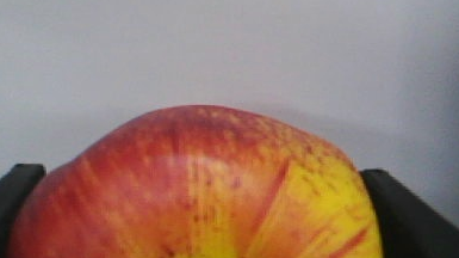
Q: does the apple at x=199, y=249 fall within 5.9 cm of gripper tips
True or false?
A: true
